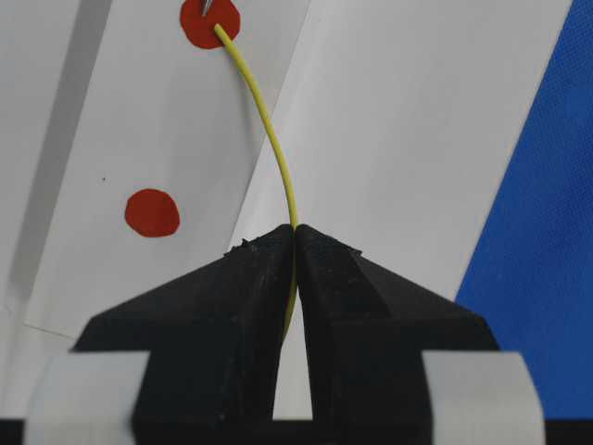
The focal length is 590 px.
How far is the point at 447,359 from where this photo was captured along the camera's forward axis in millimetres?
70

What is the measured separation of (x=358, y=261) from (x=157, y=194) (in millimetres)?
84

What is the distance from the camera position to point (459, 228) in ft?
0.711

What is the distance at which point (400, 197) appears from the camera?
0.692 feet

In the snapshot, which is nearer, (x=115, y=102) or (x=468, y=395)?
(x=468, y=395)

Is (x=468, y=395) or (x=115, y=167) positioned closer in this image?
(x=468, y=395)

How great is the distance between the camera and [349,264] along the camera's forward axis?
0.117 m

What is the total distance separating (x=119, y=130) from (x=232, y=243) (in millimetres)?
49

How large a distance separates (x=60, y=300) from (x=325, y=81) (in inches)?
4.40

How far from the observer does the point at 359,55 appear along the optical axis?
0.196 metres

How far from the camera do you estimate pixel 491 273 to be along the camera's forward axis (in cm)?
22.7

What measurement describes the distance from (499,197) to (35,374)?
0.593ft

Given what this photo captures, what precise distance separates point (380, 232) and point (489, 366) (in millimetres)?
146

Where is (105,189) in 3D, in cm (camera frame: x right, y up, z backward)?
(-5.5, 0.9, -17.9)

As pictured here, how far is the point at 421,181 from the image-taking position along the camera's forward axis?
0.689 feet

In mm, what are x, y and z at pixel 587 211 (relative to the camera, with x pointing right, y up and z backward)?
(116, 3, -225)

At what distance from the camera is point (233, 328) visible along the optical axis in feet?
0.241

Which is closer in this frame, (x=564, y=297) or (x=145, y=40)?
(x=145, y=40)

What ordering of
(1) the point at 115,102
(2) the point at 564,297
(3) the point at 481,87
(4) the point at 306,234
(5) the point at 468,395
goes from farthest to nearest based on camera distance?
(2) the point at 564,297
(3) the point at 481,87
(1) the point at 115,102
(4) the point at 306,234
(5) the point at 468,395

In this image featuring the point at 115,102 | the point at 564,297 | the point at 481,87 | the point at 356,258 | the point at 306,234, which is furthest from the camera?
the point at 564,297

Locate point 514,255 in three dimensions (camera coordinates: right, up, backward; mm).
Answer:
(88, -14, -226)

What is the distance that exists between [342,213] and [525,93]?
7.7 cm

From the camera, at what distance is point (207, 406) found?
63mm
